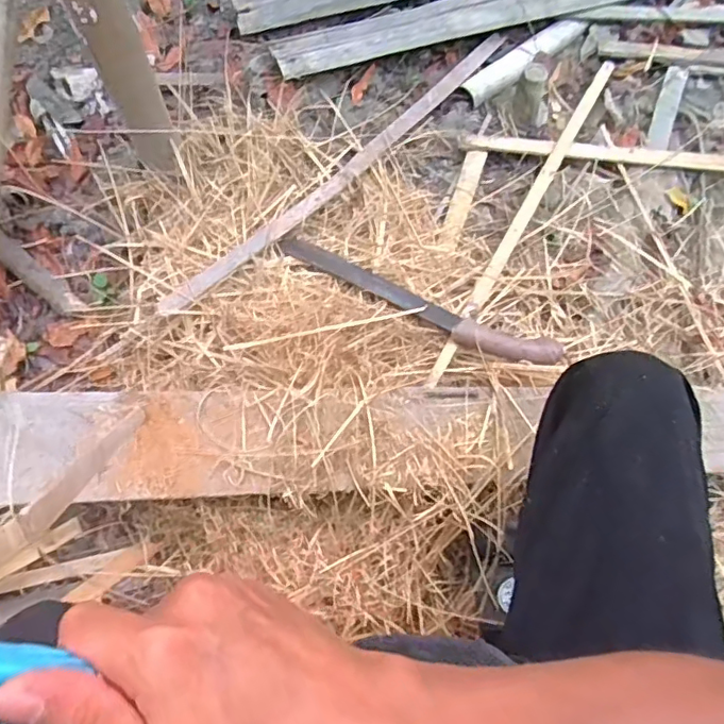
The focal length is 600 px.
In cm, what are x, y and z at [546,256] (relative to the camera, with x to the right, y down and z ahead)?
(27.5, -15.7, 87.7)

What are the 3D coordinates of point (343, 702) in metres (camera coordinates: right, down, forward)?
(-0.006, 0.122, 0.219)

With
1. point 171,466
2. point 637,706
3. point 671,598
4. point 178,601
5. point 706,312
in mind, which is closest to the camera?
point 178,601

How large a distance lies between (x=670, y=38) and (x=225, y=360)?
3.246 feet

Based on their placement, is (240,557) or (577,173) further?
(577,173)

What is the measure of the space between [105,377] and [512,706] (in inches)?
27.56

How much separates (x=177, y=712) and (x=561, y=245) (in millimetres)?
825

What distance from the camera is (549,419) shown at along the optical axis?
51.9 centimetres

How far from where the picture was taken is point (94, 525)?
29.97 inches

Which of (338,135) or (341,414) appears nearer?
(341,414)

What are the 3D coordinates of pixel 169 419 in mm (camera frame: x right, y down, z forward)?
(-204, 60, 636)

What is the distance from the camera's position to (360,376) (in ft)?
2.200

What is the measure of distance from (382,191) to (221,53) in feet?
1.257

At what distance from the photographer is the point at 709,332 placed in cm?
83.2

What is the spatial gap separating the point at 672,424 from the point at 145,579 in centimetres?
61.9

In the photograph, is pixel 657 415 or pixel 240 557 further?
pixel 240 557

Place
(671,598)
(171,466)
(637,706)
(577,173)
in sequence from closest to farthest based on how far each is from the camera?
(637,706), (671,598), (171,466), (577,173)

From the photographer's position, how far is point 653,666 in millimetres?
292

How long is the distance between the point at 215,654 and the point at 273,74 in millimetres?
955

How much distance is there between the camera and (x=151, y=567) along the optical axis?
73.5 cm

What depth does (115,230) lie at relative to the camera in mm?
848

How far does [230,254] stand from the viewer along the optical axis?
810mm

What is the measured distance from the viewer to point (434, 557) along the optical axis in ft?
2.227
